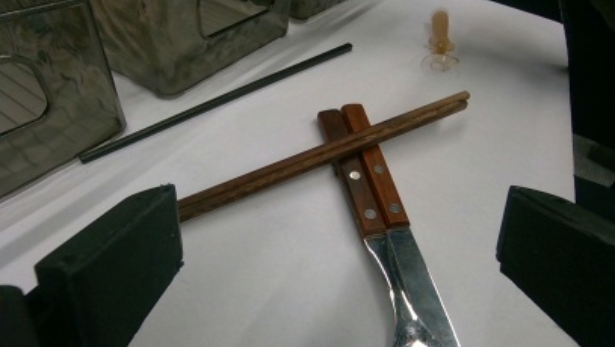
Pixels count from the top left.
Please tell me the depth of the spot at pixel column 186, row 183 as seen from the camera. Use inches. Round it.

Maybe 7 in.

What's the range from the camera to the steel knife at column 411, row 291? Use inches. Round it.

Its depth is about 6 in.

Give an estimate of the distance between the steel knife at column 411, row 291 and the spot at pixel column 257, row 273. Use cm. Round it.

Close to 7 cm.

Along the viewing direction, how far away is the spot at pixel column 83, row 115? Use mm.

The spot at pixel column 83, row 115 sits about 166 mm away.

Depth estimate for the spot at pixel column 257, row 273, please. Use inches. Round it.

Approximately 6 in.

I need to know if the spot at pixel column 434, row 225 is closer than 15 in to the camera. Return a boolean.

true

